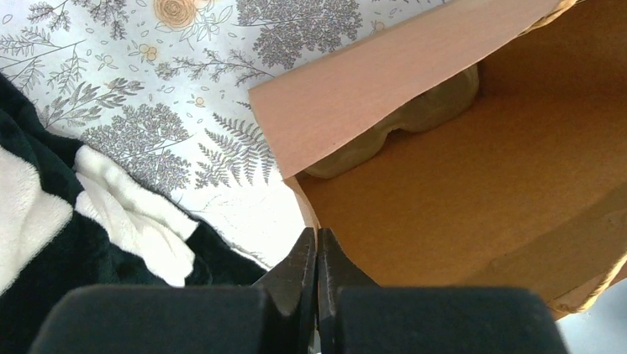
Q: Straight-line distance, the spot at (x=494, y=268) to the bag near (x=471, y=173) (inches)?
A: approximately 4.2 in
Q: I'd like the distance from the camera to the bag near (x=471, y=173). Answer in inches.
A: approximately 11.1 in
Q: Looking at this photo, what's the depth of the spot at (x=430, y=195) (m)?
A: approximately 0.279 m
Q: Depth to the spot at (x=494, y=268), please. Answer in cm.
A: approximately 19.3 cm
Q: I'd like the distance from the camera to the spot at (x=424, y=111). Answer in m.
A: approximately 0.391 m
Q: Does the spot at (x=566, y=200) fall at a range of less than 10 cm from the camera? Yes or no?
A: no
